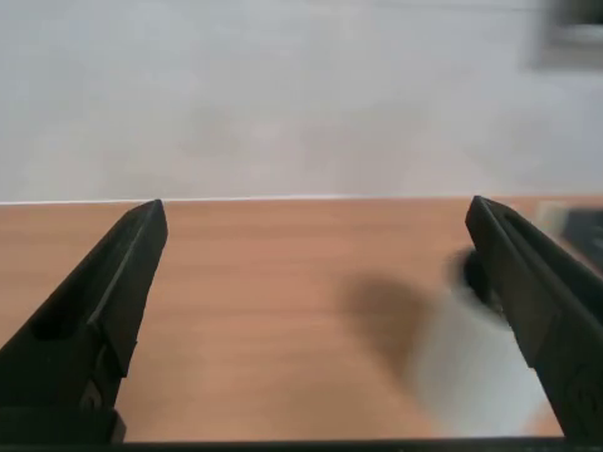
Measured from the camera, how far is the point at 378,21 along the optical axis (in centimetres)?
71.4

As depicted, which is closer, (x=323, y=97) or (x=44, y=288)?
(x=44, y=288)

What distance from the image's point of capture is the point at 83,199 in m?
0.836

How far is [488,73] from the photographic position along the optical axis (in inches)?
31.29

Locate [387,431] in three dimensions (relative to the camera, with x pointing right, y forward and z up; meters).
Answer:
(0.098, 0.464, -0.235)

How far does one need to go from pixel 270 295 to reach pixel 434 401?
0.900ft

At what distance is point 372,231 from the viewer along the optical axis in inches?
31.38

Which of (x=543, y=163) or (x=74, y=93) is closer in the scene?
(x=74, y=93)

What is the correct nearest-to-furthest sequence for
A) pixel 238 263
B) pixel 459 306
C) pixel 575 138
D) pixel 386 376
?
pixel 459 306 < pixel 386 376 < pixel 238 263 < pixel 575 138

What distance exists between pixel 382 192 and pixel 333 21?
0.381 metres

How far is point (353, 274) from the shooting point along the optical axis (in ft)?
2.271

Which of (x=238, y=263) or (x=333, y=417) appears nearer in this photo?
(x=333, y=417)

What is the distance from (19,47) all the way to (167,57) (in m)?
0.239

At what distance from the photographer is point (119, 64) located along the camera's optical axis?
2.277ft

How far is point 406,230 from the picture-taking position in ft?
2.662

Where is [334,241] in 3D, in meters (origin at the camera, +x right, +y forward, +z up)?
(0.060, 0.760, -0.029)

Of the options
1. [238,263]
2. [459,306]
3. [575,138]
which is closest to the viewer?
[459,306]

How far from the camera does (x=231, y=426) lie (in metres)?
0.469

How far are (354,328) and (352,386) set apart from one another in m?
0.095

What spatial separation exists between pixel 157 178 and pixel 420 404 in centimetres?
63.9

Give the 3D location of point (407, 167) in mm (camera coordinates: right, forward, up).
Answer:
(231, 903, 128)

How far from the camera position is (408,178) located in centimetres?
92.2

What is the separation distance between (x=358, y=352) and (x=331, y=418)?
10.7 cm
